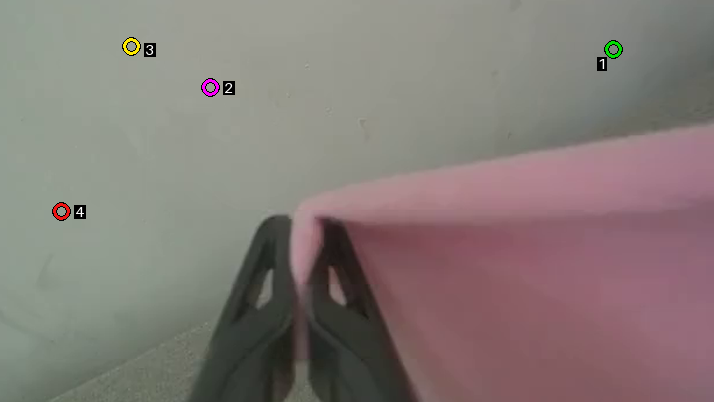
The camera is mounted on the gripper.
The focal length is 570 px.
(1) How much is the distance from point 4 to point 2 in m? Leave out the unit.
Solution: 0.121
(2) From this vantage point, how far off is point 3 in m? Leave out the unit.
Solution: 0.297
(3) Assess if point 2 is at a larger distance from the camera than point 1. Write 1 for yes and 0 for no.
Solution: 0
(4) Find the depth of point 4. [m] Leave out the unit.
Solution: 0.344
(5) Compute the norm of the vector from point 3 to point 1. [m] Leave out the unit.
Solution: 0.350
